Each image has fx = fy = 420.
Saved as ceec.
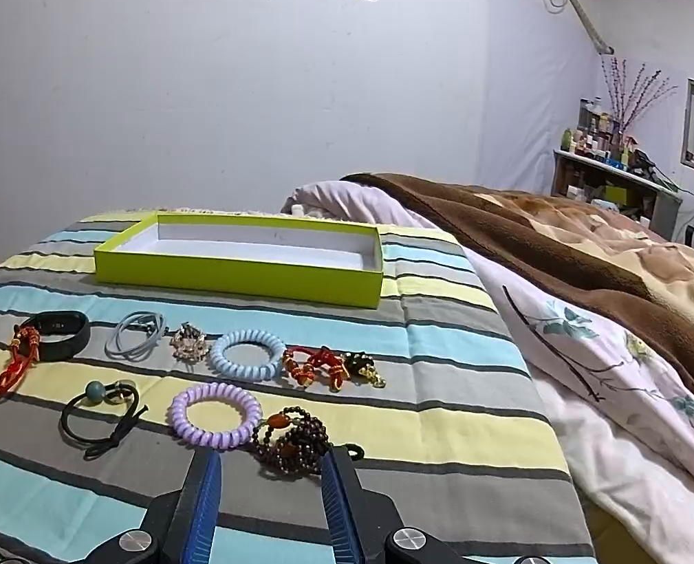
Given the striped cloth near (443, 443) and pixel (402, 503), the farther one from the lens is the striped cloth near (443, 443).
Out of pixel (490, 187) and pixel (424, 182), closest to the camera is pixel (424, 182).
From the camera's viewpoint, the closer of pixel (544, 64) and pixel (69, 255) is pixel (69, 255).
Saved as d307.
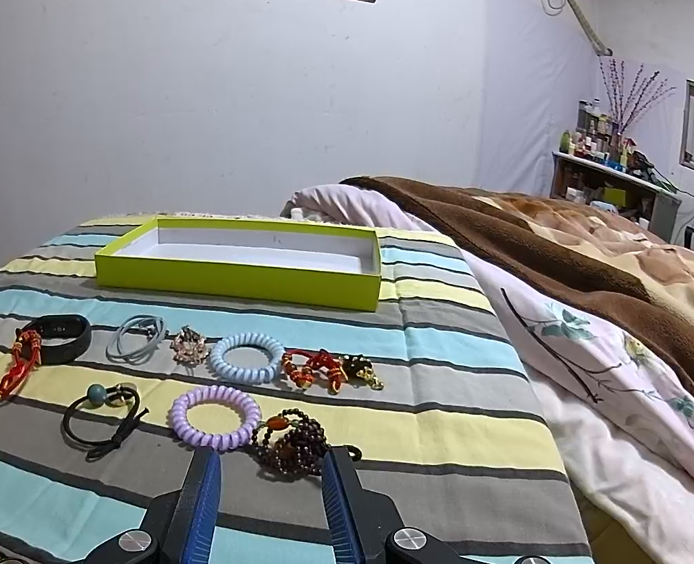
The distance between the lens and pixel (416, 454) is 21.7 centimeters.
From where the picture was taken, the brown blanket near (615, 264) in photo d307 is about 71.5 centimeters away.
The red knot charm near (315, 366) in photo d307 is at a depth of 27.5 centimeters.
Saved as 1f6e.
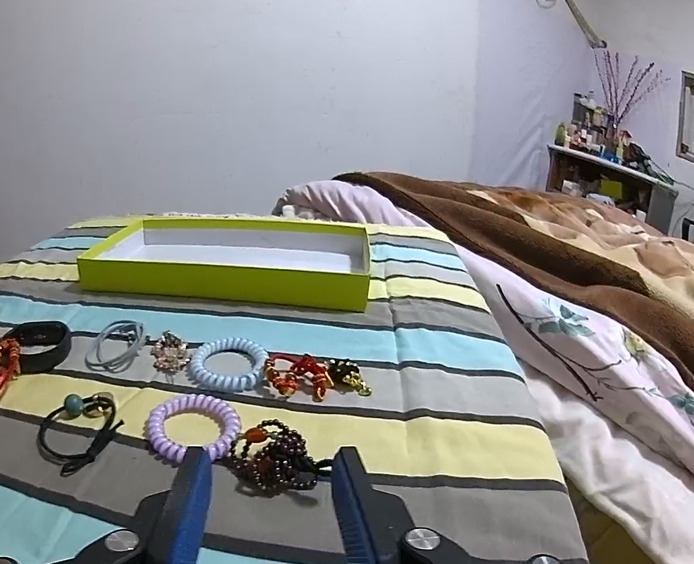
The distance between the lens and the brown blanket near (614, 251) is 74.6 centimeters.
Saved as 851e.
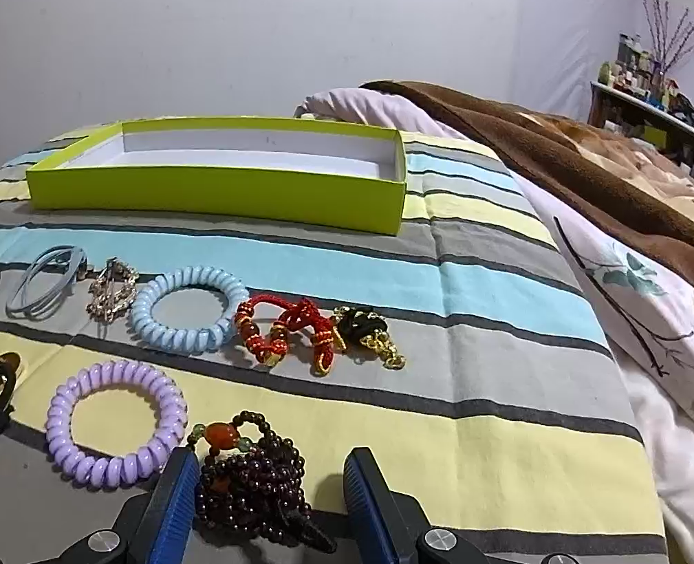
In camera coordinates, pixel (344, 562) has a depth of 9.6 centimeters.
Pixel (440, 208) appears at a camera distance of 28.9 centimeters.
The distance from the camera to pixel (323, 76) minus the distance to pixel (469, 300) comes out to 115.3 centimeters.
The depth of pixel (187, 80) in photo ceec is 124.5 centimeters.
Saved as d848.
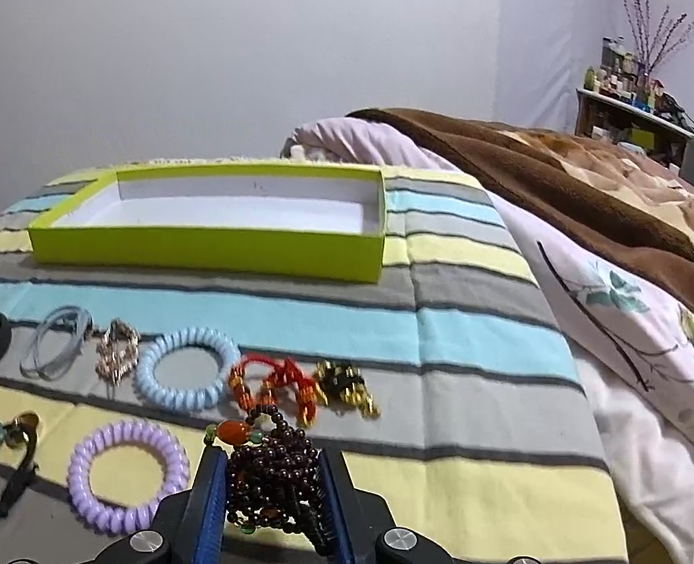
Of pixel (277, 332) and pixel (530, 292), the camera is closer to pixel (277, 332).
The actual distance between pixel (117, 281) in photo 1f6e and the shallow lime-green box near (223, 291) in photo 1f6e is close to 10.5 centimeters.
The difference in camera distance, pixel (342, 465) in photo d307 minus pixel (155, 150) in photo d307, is -119.0 centimeters.
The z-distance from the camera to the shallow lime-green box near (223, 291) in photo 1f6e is 35.1 centimeters.
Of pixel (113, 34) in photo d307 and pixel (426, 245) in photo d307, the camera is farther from pixel (113, 34) in photo d307.
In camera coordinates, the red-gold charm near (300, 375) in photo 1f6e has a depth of 25.8 centimeters.
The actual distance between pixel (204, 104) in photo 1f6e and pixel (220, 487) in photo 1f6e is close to 140.0 centimeters.
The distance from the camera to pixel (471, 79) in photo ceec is 177.4 centimeters.
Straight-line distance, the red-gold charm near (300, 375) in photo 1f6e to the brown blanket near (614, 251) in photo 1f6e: 77.4 centimeters.
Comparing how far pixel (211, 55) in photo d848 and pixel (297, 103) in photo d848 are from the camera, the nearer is pixel (211, 55) in photo d848.
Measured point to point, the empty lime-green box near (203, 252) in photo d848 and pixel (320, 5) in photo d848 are 134.6 centimeters apart.
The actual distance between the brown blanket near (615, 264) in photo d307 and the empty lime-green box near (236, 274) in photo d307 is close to 72.5 centimeters.
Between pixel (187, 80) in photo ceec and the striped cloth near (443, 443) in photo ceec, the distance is 140.7 centimeters.
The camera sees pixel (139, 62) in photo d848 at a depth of 107.6 centimeters.
